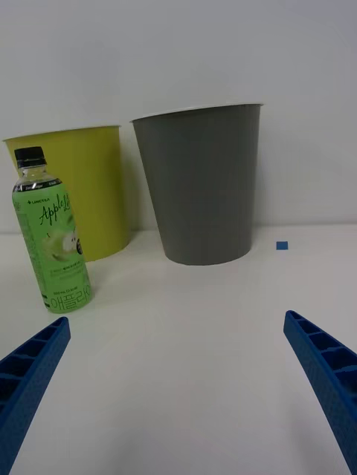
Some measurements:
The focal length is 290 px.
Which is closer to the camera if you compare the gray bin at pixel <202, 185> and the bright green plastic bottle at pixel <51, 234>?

The bright green plastic bottle

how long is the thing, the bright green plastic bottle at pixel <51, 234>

20.5 cm

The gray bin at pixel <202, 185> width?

16.6 cm

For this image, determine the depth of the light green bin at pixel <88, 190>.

49.5 cm

